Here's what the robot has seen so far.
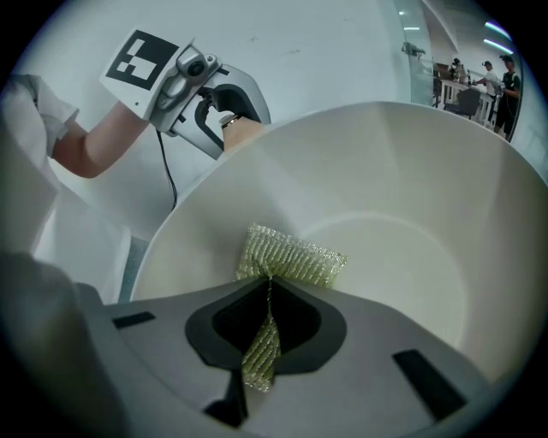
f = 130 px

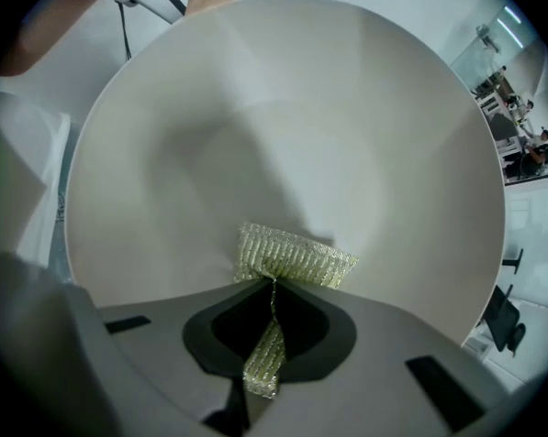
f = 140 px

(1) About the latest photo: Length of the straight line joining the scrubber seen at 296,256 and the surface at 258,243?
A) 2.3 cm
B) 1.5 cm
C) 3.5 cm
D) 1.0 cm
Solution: C
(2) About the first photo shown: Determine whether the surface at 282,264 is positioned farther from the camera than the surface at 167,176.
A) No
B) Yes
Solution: A
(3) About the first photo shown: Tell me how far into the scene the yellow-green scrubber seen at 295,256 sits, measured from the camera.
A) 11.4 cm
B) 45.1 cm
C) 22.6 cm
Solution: A
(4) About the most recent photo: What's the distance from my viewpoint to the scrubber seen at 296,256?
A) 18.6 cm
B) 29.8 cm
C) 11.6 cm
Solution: C
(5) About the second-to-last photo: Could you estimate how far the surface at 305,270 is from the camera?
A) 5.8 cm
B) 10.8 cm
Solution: B
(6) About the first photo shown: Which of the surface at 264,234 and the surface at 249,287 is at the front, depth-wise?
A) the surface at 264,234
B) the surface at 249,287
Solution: B
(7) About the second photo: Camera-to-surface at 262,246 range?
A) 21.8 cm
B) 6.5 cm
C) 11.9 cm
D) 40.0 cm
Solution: C
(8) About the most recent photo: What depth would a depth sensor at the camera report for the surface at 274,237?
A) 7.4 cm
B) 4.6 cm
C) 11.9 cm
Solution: C
